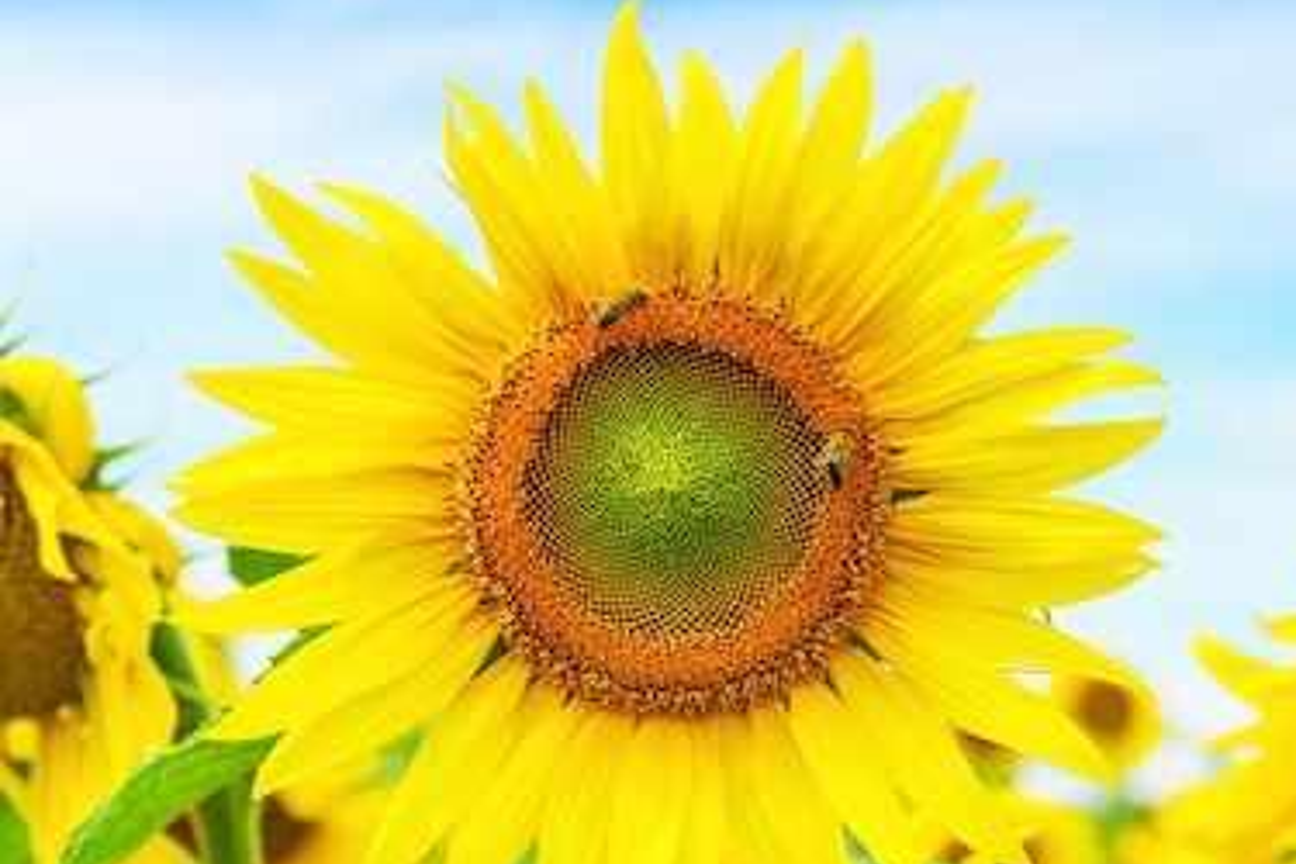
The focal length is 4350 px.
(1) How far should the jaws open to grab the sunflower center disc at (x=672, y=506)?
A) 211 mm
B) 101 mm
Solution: B) 101 mm
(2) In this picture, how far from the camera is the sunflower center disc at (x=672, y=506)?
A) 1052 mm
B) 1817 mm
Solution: A) 1052 mm
